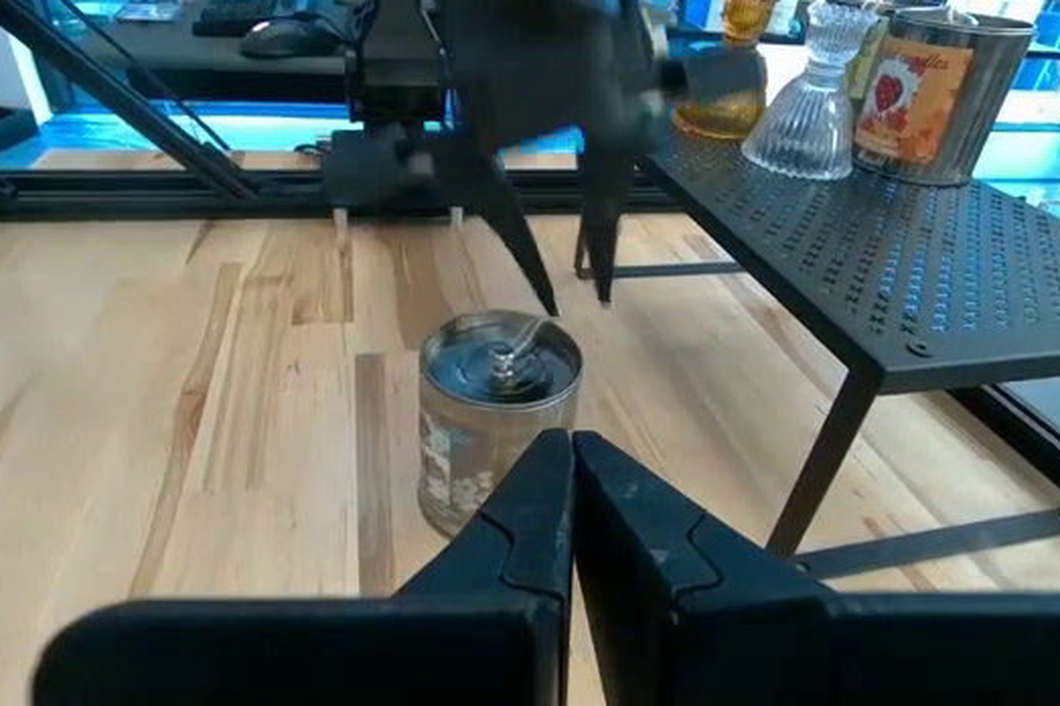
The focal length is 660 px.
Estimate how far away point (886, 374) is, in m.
0.237
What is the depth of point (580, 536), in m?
0.088
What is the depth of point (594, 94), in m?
0.215
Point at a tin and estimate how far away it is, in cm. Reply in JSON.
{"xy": [497, 412], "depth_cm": 27.0}
